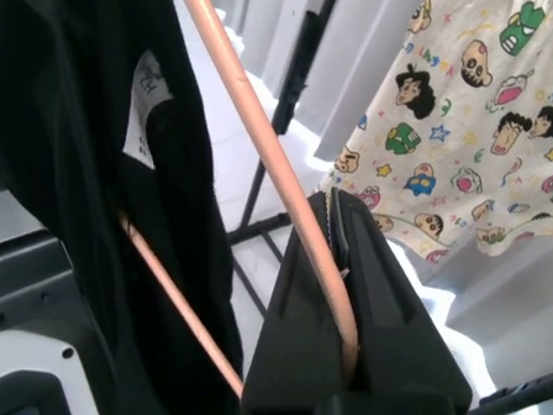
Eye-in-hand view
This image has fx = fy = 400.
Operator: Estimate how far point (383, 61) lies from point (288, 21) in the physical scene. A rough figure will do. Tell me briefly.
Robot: I get 45 centimeters.
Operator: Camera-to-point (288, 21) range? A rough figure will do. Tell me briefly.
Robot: Point (288, 21) sits about 150 centimeters away.
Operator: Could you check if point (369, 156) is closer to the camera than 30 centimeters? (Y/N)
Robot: N
